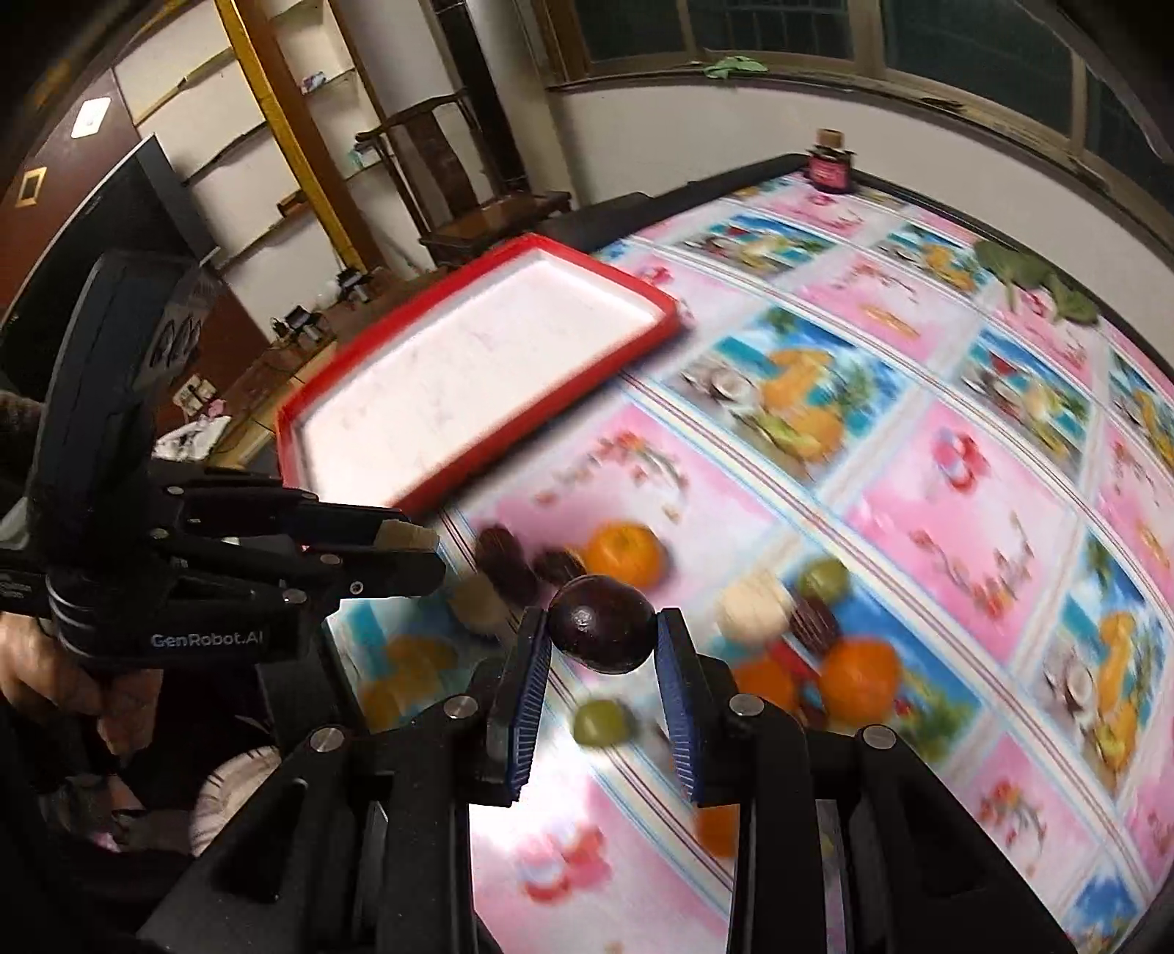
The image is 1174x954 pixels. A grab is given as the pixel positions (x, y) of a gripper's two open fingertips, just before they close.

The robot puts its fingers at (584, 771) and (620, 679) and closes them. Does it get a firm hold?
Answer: Yes

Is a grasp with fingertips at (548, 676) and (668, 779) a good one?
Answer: Yes

